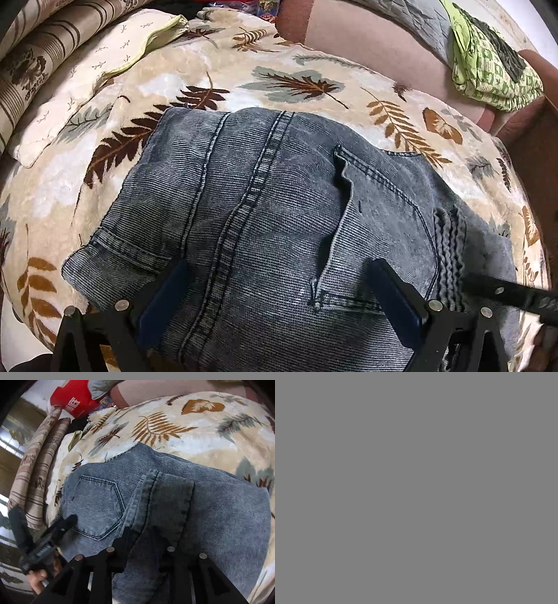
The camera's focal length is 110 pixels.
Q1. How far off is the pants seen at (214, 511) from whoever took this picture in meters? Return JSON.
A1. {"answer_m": 0.090}

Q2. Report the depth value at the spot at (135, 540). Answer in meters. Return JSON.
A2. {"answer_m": 0.117}

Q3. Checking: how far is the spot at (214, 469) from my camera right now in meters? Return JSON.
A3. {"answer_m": 0.104}

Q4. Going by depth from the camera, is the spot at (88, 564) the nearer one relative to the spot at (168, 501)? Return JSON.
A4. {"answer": true}

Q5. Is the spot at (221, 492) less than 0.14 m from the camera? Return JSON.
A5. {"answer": true}

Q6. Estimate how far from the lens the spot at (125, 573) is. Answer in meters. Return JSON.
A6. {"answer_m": 0.102}

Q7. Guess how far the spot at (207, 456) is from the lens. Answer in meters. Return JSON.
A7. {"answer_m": 0.120}

